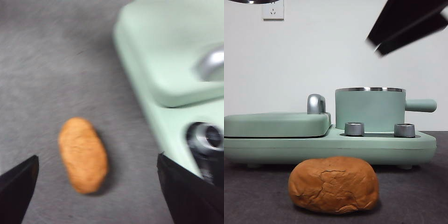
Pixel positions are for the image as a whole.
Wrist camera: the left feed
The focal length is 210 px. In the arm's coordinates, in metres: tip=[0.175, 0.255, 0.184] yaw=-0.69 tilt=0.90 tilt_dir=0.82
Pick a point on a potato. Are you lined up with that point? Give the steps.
Potato: at (83, 154)
Spot straight below the gripper: (87, 199)
Offset right in the image ≈ -0.008 m
Offset up in the image ≈ 0.041 m
Image right, in the arm's axes = (cos(yaw), sin(yaw)) = (cos(-0.69), sin(-0.69)) = (0.771, -0.637)
Image up, in the arm's axes = (-sin(yaw), cos(yaw)) = (0.637, 0.771)
Move = offset right × image right + offset up × image up = -0.008 × (0.771, -0.637) + 0.041 × (0.637, 0.771) = (0.020, 0.037) m
Goal = tip + move = (0.175, 0.255) + (0.020, 0.037) = (0.195, 0.292) m
Length of the move = √(0.020² + 0.037²) = 0.042 m
Lined up (within 0.02 m)? 0.042 ≥ 0.02, so no
